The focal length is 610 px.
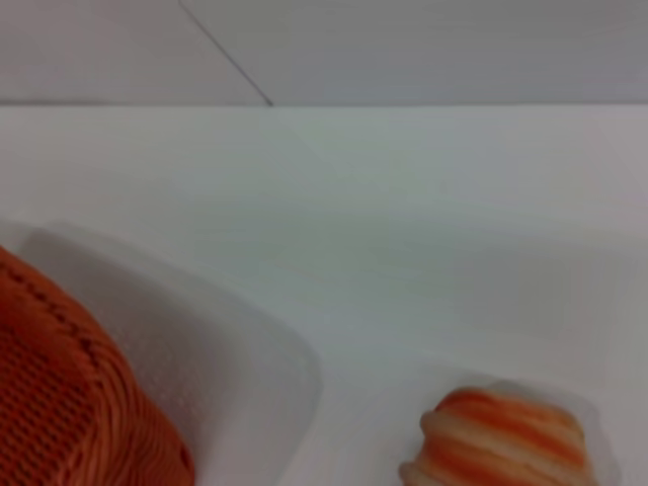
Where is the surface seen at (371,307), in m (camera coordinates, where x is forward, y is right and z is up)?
(0.290, 0.019, -0.030)

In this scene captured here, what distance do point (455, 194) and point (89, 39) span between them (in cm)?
26.6

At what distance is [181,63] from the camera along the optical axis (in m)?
0.386

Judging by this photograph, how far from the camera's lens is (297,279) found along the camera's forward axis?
319mm

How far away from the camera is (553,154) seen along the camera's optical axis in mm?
282

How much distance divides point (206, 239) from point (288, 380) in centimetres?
11.3

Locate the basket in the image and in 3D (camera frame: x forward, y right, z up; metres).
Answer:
[71,405], at (0.330, -0.138, -0.086)

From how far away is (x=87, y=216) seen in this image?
17.09 inches

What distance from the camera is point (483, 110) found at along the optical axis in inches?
12.32

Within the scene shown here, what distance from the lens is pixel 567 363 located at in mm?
238

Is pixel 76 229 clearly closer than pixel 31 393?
No

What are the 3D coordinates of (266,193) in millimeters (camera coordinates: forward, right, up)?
(359, -38, 30)

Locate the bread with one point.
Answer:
[506,440]

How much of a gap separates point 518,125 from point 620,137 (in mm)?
46

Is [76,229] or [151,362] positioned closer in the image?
[151,362]

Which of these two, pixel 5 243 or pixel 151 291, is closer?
pixel 151 291

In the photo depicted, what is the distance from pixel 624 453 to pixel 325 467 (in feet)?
0.385

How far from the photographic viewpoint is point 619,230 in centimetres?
25.2

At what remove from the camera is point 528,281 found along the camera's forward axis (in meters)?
0.260
